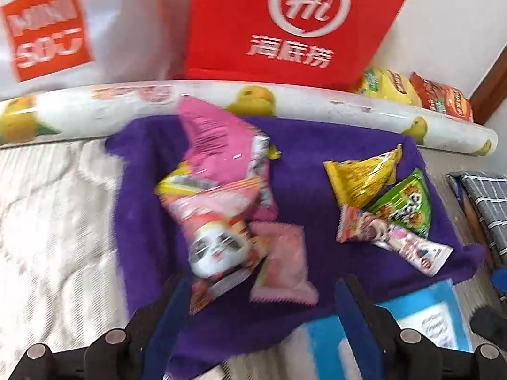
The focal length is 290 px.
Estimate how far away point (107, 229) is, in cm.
22.2
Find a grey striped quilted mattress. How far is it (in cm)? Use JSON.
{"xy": [26, 260], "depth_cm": 18.3}
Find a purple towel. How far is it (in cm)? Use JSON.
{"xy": [234, 325], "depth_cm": 18.0}
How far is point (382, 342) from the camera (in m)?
0.072
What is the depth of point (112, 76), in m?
0.234
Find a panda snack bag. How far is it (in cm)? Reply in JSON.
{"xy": [224, 253], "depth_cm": 18.6}
